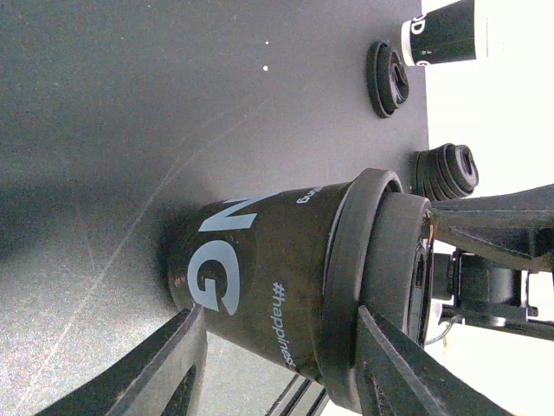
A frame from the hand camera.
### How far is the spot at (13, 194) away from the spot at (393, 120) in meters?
0.438 m.

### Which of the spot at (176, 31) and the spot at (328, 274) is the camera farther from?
The spot at (176, 31).

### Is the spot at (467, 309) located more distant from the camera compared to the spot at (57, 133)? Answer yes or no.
Yes.

